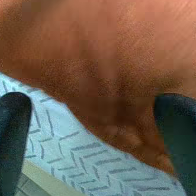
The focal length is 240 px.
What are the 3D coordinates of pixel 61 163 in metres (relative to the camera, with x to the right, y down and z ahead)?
(-0.045, 0.079, 0.291)

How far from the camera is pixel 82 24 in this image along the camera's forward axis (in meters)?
0.11

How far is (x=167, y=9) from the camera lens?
0.10 m

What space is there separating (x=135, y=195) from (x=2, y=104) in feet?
0.68

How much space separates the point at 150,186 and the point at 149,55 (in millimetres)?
165

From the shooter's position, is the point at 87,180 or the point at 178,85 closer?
the point at 178,85

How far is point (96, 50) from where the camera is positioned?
0.347 ft

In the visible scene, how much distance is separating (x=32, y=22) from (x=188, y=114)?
3.15 inches

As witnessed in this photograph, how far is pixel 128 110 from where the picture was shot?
0.12 metres

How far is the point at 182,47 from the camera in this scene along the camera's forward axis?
0.317ft

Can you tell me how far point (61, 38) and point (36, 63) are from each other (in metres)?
0.02

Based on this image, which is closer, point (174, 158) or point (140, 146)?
point (174, 158)

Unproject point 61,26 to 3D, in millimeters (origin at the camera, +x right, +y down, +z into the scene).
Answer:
(-17, -33, 109)

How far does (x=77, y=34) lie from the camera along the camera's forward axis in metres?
0.11

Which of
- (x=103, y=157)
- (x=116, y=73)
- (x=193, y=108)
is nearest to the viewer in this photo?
(x=193, y=108)

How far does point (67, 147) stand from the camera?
0.26m

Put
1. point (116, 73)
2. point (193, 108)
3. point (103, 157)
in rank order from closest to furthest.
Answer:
point (193, 108) < point (116, 73) < point (103, 157)

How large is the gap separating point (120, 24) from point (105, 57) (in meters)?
0.01

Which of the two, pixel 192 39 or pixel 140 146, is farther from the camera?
pixel 140 146

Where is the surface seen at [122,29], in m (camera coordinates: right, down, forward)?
(0.010, -0.028, 0.100)

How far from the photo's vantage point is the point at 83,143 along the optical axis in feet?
0.79

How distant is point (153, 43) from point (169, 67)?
1.2cm

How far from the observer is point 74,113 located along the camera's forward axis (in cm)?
13.8
